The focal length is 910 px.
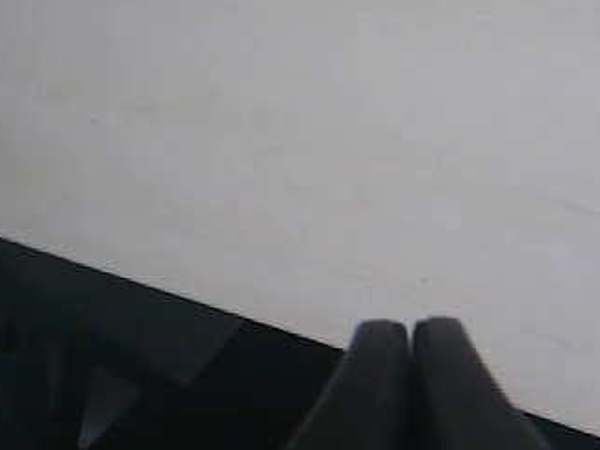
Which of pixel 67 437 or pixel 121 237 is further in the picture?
pixel 67 437

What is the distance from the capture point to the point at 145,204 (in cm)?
44.5

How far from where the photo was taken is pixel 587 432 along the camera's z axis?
35.9 cm

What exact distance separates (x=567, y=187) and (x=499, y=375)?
82 mm

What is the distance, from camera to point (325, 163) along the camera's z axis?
39.9cm

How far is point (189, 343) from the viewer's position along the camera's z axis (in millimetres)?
588

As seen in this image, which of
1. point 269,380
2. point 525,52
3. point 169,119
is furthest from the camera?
point 269,380

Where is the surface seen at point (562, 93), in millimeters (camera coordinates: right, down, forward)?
(103, -51, 348)

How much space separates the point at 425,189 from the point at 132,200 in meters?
0.15

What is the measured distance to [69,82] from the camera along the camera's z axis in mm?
458

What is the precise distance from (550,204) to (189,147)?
0.559 ft

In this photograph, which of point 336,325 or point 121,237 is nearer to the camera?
point 336,325

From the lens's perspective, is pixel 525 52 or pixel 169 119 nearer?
pixel 525 52

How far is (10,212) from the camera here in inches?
19.01

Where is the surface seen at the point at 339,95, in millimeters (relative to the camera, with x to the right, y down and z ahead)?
(17, -56, 392)

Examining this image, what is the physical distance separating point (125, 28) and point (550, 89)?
0.21m

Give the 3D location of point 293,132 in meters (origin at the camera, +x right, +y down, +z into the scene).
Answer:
(-0.003, -0.041, 0.405)

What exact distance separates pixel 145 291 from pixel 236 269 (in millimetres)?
162

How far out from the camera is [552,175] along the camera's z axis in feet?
1.16

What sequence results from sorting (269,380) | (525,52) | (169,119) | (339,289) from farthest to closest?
(269,380) → (169,119) → (339,289) → (525,52)

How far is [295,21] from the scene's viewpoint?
39.9 centimetres

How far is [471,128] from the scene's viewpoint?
0.37 m

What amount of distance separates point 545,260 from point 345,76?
0.12 metres
